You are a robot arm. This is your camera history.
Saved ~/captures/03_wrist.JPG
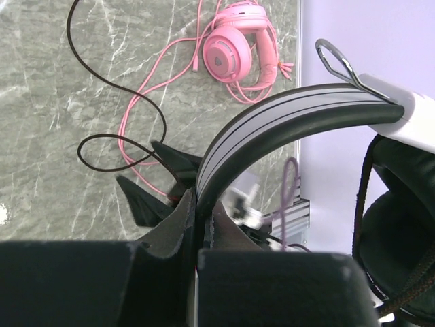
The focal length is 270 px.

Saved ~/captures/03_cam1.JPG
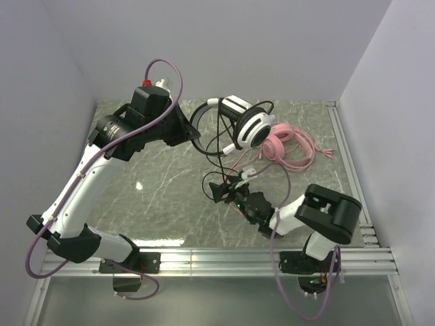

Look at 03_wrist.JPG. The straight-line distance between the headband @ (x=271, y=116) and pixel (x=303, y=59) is 78.2 cm.
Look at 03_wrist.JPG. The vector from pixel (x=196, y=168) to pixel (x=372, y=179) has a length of 53.6 cm.
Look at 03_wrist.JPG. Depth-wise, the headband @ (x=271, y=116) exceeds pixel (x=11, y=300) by 7.2 cm.
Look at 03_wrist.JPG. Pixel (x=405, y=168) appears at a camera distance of 12.0 cm.
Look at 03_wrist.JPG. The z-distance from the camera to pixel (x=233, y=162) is 10.0 cm.
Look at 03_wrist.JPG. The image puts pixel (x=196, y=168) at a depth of 39.8 cm.
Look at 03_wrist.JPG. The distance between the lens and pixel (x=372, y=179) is 70.0 cm.
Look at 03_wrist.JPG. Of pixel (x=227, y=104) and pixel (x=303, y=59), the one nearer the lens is pixel (x=227, y=104).
